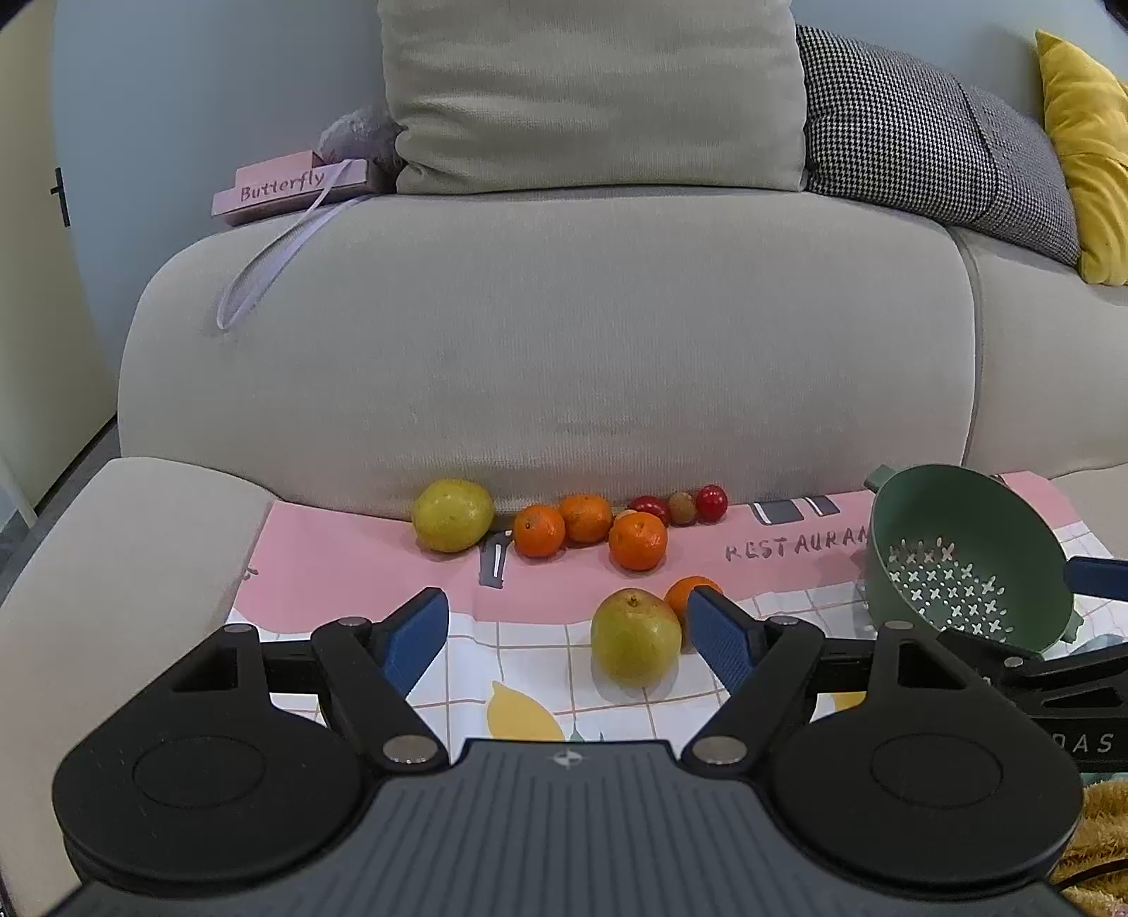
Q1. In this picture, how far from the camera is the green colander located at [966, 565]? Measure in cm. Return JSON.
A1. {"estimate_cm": 36.5}

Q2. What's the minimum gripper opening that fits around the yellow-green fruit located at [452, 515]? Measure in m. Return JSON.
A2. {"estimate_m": 0.067}

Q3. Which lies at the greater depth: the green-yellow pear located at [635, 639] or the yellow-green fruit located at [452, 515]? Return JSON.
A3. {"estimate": "yellow-green fruit"}

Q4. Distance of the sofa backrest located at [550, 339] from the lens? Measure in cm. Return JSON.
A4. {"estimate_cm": 41.5}

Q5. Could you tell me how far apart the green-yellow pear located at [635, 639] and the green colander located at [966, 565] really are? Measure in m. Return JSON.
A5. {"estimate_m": 0.325}

